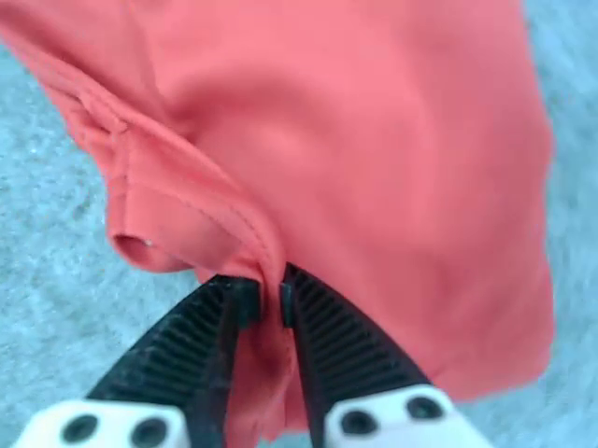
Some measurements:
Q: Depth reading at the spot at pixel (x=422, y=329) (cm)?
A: Around 17.5 centimeters.
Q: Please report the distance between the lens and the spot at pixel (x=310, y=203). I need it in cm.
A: Around 15.1 centimeters.
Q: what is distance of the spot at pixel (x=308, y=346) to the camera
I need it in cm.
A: Around 9.7 centimeters.
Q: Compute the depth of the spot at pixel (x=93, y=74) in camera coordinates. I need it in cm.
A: Around 12.6 centimeters.
